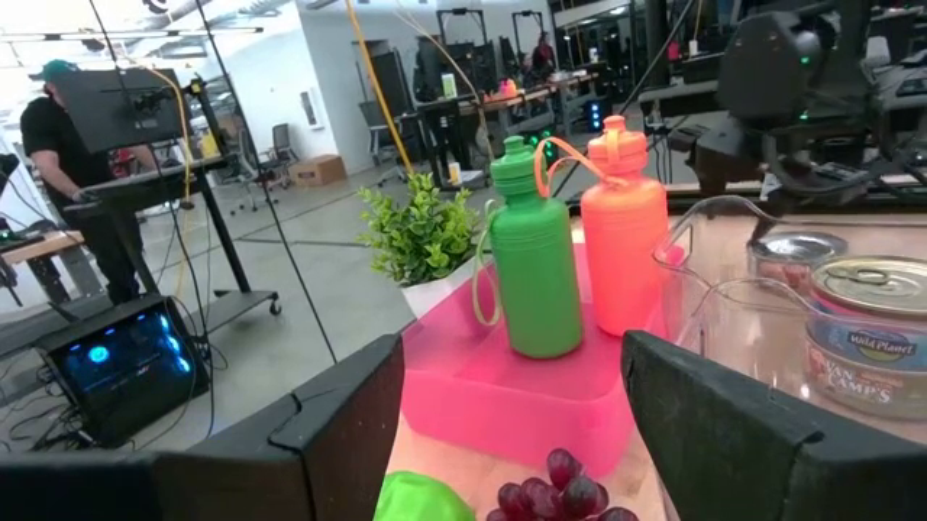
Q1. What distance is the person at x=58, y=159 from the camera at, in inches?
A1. 97.1 in

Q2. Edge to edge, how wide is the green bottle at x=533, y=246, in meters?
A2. 0.068 m

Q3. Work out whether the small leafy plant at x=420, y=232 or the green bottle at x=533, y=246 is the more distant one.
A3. the small leafy plant

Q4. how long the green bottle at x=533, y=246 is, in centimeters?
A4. 19.3 cm

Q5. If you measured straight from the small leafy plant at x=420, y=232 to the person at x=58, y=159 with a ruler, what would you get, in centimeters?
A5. 297.9 cm

